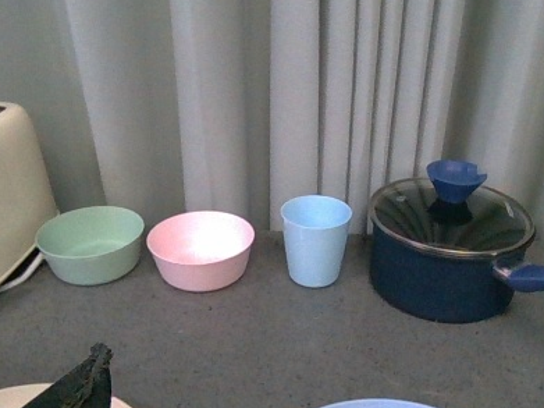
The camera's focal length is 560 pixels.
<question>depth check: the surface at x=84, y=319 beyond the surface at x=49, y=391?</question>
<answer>yes</answer>
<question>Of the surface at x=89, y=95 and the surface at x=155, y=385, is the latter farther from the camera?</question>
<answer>no</answer>
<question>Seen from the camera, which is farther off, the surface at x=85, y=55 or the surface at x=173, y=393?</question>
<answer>surface at x=85, y=55</answer>
